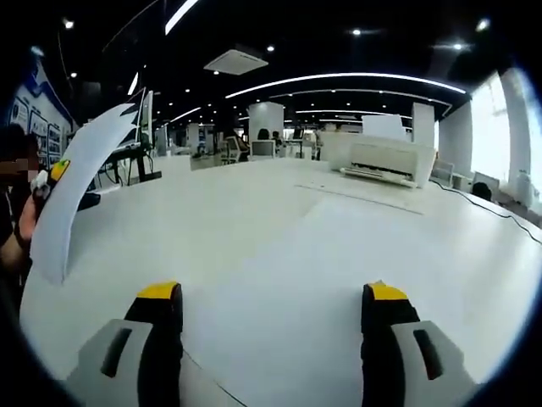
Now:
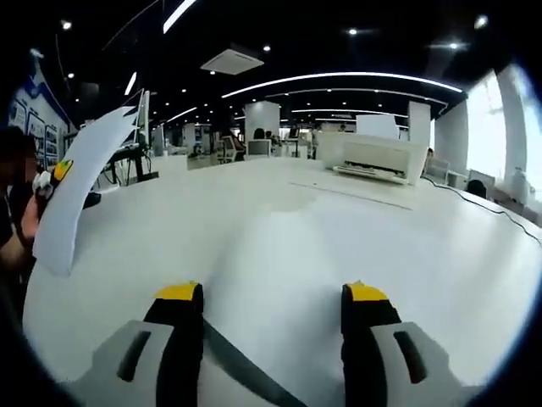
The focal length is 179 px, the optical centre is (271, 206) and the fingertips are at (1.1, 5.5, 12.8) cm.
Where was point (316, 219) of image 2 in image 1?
[323, 222]
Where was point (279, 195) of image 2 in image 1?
[285, 198]
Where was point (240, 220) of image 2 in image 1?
[244, 222]
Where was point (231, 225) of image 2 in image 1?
[235, 228]
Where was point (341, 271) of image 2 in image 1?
[352, 274]
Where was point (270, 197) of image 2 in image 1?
[275, 200]
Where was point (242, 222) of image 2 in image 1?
[246, 225]
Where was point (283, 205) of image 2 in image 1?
[288, 208]
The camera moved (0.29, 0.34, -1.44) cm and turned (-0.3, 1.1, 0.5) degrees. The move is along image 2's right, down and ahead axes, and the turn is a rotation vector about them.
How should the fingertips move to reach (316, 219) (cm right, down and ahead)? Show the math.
Match in image 1: (323, 222)
Lens distortion: small
Without the rotation = (323, 222) rotated by (0.3, -1.1, -0.5) degrees = (319, 221)
Shift in x = 319 − 316 = 3 px, too small to triangulate
Depth by eye ≈ 24.1 cm
Right of the camera = (x − centre x) × depth ÷ focal length = (316 − 271) × 24.1 ÷ 179 = 6.1 cm
Down from the camera = (y − centre y) × depth ÷ focal length = (219 − 206) × 24.1 ÷ 179 = 1.8 cm
Offset = (right, down, depth) − fingertips = (6.1, 1.8, 24.1) − (1.1, 5.5, 12.8) = (5.0, -3.7, 11.3) cm
Between the fingers? no
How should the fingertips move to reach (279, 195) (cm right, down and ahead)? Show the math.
Match in image 1: (285, 198)
Lens distortion: small
Without the rotation = (285, 198) rotated by (0.3, -1.1, -0.5) degrees = (281, 197)
Shift in x = 281 − 279 = 2 px, too small to triangulate
Depth by eye ≈ 34.0 cm
Right of the camera = (x − centre x) × depth ÷ focal length = (279 − 271) × 34.0 ÷ 179 = 1.5 cm
Down from the camera = (y − centre y) × depth ÷ focal length = (195 − 206) × 34.0 ÷ 179 = -2.1 cm
Offset = (right, down, depth) − fingertips = (1.5, -2.1, 34.0) − (1.1, 5.5, 12.8) = (0.4, -7.6, 21.2) cm
Between the fingers? no
